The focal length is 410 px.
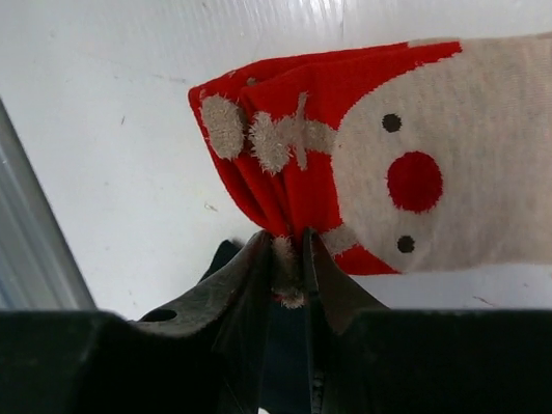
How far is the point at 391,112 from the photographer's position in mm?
130

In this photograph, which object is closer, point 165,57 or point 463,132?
point 463,132

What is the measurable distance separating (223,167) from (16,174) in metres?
0.166

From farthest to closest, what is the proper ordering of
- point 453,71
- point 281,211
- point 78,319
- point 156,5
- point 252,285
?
point 156,5, point 281,211, point 453,71, point 252,285, point 78,319

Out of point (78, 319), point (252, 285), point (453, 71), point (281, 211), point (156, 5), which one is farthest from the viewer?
point (156, 5)

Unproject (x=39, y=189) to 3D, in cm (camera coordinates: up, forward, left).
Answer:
(1.0, 24.0, 13.5)

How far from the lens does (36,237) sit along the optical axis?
0.257 meters

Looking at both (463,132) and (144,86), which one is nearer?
(463,132)

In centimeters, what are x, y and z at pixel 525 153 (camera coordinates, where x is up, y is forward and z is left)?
(1.7, 12.4, -8.0)

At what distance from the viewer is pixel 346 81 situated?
0.130 metres

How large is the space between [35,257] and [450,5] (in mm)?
268

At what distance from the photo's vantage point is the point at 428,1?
125 mm

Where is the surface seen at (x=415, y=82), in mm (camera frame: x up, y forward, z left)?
(40, 125, -44)

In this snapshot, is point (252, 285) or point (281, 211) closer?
point (252, 285)

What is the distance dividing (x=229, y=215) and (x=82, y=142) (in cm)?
8.8

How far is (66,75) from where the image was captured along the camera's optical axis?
0.198 meters

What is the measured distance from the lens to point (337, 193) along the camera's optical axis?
0.144m

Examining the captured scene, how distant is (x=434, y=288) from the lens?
16.6 cm

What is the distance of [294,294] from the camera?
137 millimetres

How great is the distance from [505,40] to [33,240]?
0.270m

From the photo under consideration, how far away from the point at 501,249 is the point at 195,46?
0.141 meters

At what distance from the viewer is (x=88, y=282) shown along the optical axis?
0.258 m

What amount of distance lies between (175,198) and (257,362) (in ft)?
0.376
